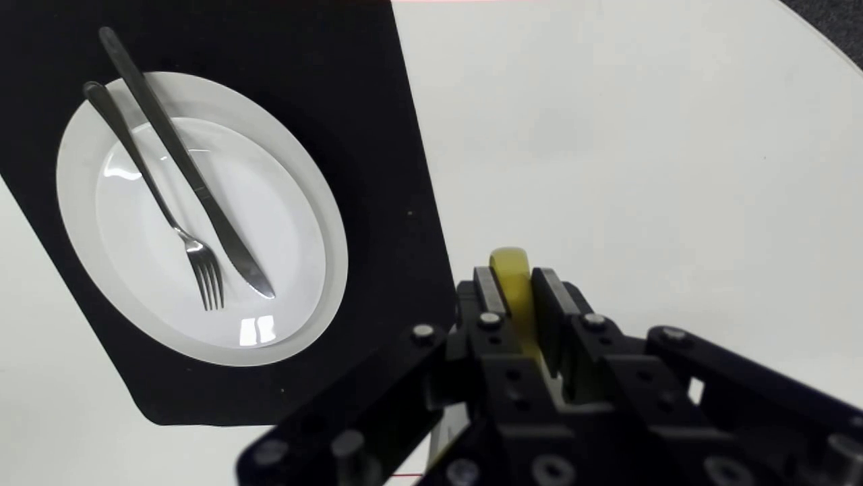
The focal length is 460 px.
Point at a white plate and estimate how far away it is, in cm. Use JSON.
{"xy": [256, 164], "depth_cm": 33.0}
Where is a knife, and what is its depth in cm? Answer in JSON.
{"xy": [238, 254], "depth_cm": 36.2}
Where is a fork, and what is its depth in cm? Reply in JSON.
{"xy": [202, 257], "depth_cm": 37.2}
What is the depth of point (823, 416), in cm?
9.0
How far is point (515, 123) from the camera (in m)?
0.30
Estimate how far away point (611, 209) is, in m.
0.31
